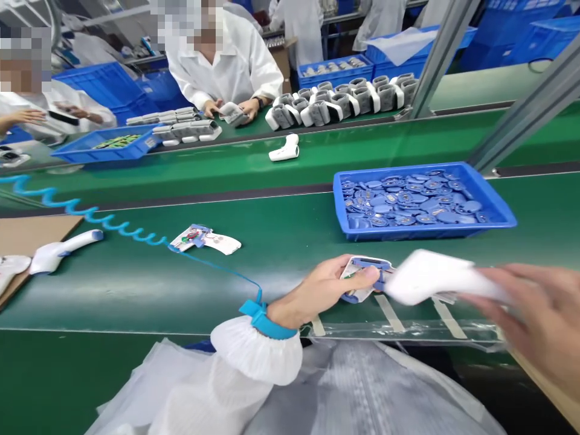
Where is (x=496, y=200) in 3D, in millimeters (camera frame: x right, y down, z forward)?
(327, -35, 286)

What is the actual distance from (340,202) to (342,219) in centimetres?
4.4

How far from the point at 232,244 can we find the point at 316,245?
0.566 ft

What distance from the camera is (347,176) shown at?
396 millimetres

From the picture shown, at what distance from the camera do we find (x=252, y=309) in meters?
0.24

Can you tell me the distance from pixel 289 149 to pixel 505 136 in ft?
1.45

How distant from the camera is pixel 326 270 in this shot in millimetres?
247

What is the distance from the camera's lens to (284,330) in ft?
0.75

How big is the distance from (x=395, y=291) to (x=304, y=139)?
0.71 metres

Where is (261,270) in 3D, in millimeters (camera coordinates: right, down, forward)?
(-55, 135, 368)

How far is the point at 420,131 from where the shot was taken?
0.58 meters

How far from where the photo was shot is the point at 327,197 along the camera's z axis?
1.395ft

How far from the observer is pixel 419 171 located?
1.209 ft

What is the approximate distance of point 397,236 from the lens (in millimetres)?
331

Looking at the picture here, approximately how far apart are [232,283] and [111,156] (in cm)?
76.1

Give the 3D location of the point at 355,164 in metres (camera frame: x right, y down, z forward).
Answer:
(0.282, -0.303, 0.790)

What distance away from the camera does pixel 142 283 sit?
16.11 inches
